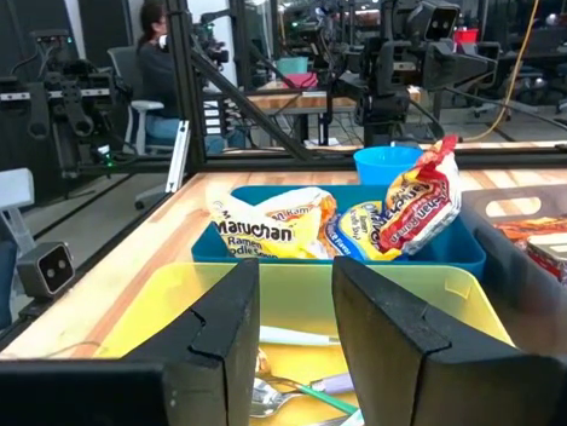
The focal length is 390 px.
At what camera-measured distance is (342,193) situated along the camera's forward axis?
49.7cm

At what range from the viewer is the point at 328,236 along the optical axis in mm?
413

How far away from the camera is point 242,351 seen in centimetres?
7.4

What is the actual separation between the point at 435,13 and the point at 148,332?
1.762 ft

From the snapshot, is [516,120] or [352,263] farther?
[516,120]

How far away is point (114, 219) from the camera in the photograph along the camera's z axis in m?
2.779

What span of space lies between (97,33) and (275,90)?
2104 mm

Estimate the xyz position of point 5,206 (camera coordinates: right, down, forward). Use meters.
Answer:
(-0.691, -0.017, 0.937)

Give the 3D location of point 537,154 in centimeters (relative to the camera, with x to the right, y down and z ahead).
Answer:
(49.3, -11.4, 77.9)

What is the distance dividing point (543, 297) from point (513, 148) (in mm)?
635

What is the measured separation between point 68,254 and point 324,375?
1.007 ft

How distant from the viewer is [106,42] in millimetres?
3297

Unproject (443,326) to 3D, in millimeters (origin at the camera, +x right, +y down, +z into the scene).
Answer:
(27, 19, 68)

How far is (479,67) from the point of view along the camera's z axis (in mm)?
504

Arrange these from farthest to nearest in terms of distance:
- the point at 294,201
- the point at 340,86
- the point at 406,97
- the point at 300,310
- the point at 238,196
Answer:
the point at 340,86
the point at 406,97
the point at 238,196
the point at 294,201
the point at 300,310

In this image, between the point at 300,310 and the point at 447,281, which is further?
the point at 300,310

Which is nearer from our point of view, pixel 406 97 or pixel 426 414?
pixel 426 414

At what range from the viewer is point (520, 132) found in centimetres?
362.0

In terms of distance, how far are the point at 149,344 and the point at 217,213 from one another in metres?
0.316

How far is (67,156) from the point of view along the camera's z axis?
78.5 cm

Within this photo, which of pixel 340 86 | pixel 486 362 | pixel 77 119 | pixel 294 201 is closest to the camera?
pixel 486 362

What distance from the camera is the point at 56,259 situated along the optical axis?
1.321 ft

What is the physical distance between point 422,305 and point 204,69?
75.8cm
